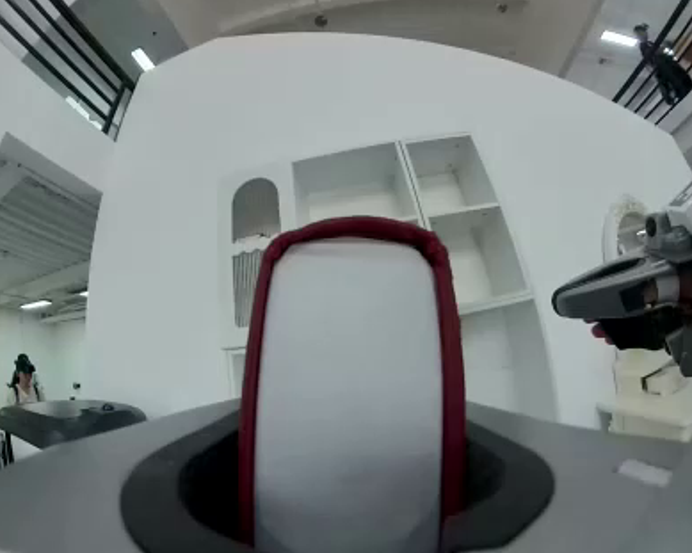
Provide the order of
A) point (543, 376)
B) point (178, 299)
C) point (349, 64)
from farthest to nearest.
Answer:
point (349, 64), point (178, 299), point (543, 376)

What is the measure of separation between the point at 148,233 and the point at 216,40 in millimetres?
1764

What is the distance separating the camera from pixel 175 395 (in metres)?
1.02

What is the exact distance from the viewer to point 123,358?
109.1cm

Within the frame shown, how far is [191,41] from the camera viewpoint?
2302 millimetres

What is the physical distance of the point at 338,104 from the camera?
49.02 inches

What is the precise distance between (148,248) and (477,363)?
1.61 m

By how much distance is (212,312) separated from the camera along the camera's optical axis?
1075 mm

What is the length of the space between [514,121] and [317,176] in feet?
3.45

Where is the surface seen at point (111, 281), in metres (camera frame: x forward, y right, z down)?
(1.195, -1.299, 0.037)

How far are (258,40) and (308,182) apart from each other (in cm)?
149.4

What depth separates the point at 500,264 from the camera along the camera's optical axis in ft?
2.90

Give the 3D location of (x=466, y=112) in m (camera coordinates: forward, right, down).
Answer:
(1.160, 0.613, -0.817)

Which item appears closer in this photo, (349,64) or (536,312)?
(536,312)

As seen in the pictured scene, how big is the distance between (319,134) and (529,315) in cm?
118.1

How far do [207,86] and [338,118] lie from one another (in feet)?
3.40

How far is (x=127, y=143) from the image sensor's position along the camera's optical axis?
143.5cm

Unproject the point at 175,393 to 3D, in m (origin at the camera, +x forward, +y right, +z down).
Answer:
(1.021, -0.757, 0.532)

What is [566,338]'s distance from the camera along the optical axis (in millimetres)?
838

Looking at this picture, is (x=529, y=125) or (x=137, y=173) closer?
(x=529, y=125)

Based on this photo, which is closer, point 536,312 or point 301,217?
point 536,312

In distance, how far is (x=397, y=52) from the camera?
131.3cm

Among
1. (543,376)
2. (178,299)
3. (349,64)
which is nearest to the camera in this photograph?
(543,376)
